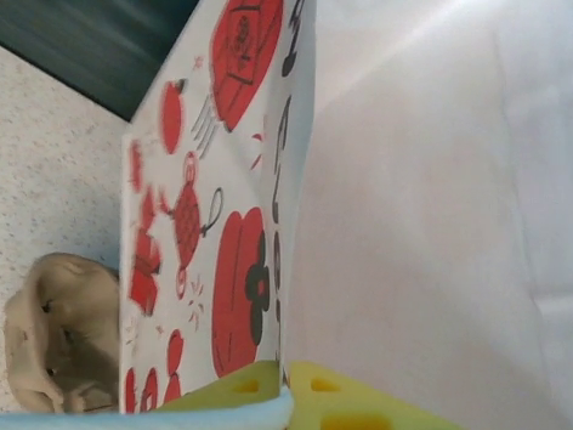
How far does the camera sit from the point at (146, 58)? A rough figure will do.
46 centimetres.
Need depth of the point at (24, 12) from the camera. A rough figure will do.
44 centimetres.
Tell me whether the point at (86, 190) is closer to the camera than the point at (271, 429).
No.
